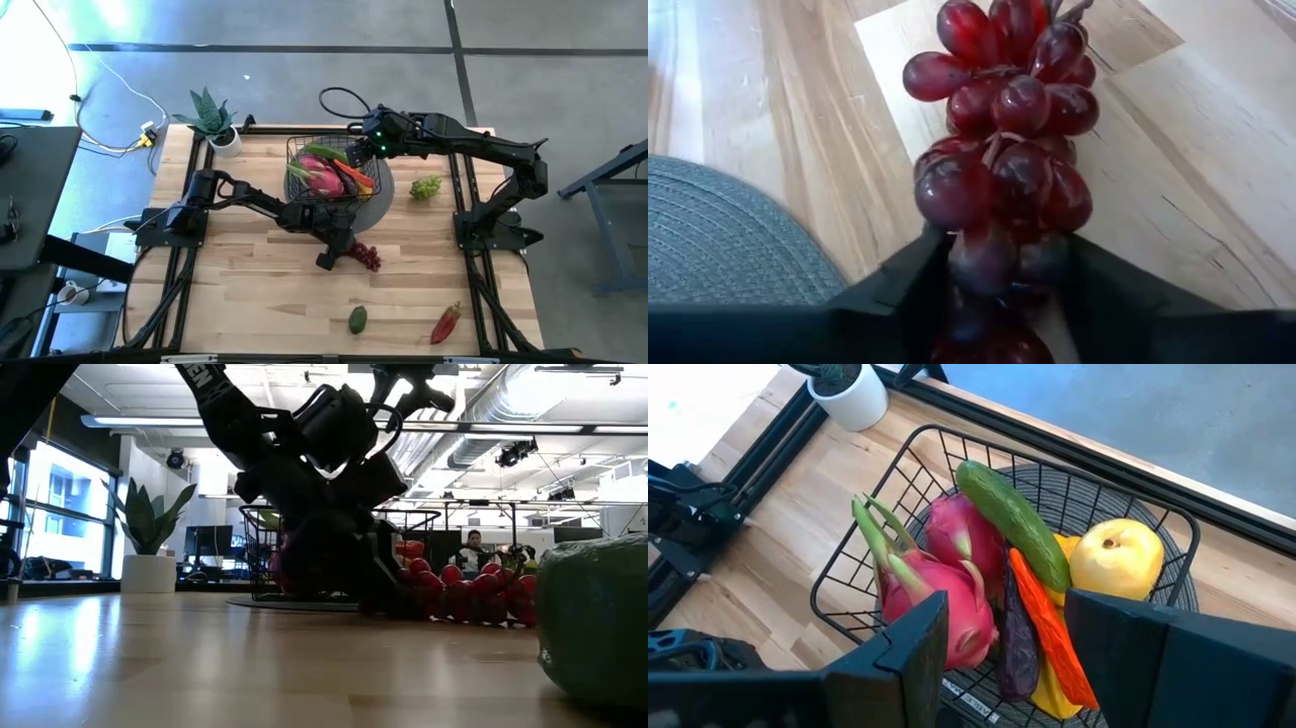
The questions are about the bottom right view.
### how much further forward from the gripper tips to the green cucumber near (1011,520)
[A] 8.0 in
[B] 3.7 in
[A] 8.0 in

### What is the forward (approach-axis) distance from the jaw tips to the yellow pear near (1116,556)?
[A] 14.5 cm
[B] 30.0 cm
[A] 14.5 cm

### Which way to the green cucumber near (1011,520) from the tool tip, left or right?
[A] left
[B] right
[B] right

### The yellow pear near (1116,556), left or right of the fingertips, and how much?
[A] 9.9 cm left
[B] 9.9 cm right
[B] 9.9 cm right

